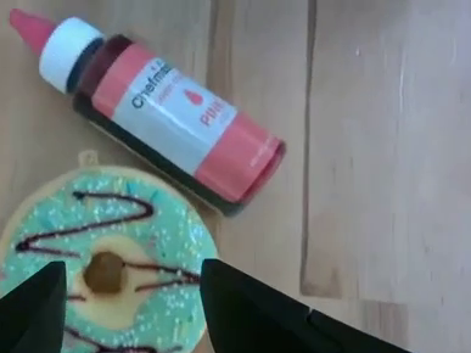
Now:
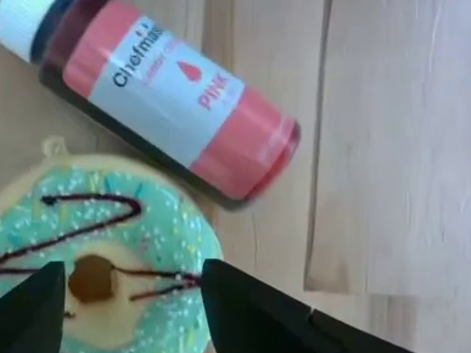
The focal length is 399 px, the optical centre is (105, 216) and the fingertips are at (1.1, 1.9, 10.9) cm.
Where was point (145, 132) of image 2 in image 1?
[157, 145]
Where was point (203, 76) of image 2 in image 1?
[204, 101]
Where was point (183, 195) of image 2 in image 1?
[189, 205]
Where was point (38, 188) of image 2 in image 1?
[71, 184]
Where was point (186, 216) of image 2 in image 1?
[191, 222]
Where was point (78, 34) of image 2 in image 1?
[104, 69]
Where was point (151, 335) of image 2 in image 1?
[150, 321]
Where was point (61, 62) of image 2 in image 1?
[90, 91]
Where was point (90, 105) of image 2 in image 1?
[113, 124]
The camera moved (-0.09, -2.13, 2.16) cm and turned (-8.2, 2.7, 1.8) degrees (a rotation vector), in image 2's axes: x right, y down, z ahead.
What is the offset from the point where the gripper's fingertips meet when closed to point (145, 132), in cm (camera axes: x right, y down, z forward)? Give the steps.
Same point in image 1: (157, 145)
Lens distortion: small
Without the rotation = (157, 145) rotated by (8.2, -2.7, -1.8) degrees = (136, 83)
Shift in y = 83 - 132 = -49 px
Pixels from centre = 83 - 216 = -133 px
Depth = (focal length * move down - pixels from centre * move ahead) / shift = (399 * (-2.13) - (-133) * 2.16) / (-49) = (-849.87 - (-287.28)) / (-49) = -562.59 / (-49) = 11.5 cm
Right of the camera = (x - centre x) * depth / focal length = (145 - 105) * 11.5 / 399 = 1.2 cm
Down from the camera = (y - centre y) * depth / focal length = (132 - 216) * 11.5 / 399 = -2.4 cm
Offset = (right, down, depth) - fingertips = (1.2, -2.4, 11.5) - (1.1, 1.9, 10.9) = (0.1, -4.3, 0.6) cm
Would the fingertips close on that exact spot? no
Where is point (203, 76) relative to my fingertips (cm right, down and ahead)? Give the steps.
Same point in image 1: (204, 101)
Lens distortion: small
Without the rotation = (204, 101) rotated by (8.2, -2.7, -1.8) degrees = (184, 35)
Shift in y = 35 - 76 = -41 px
Pixels from centre = 35 - 216 = -181 px
Depth = (focal length * move down - pixels from centre * move ahead) / shift = (399 * (-2.13) - (-181) * 2.16) / (-41) = (-849.87 - (-390.96)) / (-41) = -458.91 / (-41) = 11.2 cm
Right of the camera = (x - centre x) * depth / focal length = (203 - 105) * 11.2 / 399 = 2.8 cm
Down from the camera = (y - centre y) * depth / focal length = (76 - 216) * 11.2 / 399 = -3.9 cm
Offset = (right, down, depth) - fingertips = (2.8, -3.9, 11.2) - (1.1, 1.9, 10.9) = (1.7, -5.8, 0.3) cm
Would the fingertips close on that exact spot? no
